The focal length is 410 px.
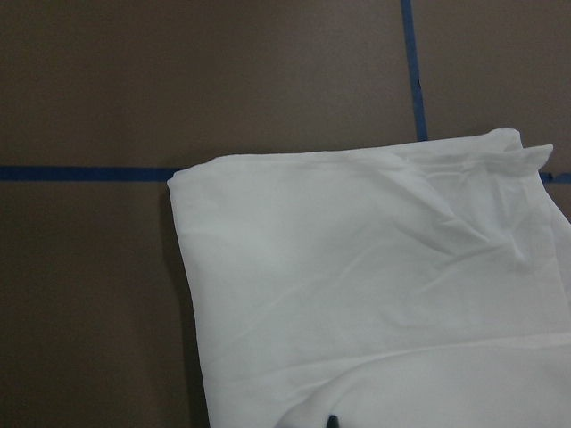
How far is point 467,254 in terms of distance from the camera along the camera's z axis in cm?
33.9

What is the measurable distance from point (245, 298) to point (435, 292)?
0.15 meters

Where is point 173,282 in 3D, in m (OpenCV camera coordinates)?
(-0.077, 0.045, 0.286)

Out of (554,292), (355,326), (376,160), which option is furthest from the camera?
(554,292)

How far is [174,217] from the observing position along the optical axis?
0.29 metres

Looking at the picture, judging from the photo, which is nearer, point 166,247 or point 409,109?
point 166,247

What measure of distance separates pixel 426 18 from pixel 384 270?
0.23m

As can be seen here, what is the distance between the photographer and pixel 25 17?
0.965ft

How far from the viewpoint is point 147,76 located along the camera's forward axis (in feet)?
1.01

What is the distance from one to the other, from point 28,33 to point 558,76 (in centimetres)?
46.0

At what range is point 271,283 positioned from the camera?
0.29 metres

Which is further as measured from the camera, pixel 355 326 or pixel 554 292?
pixel 554 292

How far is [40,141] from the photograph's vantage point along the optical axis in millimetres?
283

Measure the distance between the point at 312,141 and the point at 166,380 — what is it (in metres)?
0.20

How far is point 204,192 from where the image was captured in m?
0.29

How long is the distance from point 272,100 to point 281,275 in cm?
13.8

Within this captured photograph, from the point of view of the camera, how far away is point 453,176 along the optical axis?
348mm

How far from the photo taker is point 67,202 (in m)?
0.28

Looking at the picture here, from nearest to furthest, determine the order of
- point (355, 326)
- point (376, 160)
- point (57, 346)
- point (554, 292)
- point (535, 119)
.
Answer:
point (57, 346) → point (355, 326) → point (376, 160) → point (554, 292) → point (535, 119)

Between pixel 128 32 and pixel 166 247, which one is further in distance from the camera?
pixel 128 32

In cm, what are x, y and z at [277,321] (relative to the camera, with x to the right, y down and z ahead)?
(-0.6, 7.3, 29.0)

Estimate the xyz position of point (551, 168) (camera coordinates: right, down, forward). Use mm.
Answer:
(245, -44, 381)

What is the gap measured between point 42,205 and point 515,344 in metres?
0.37
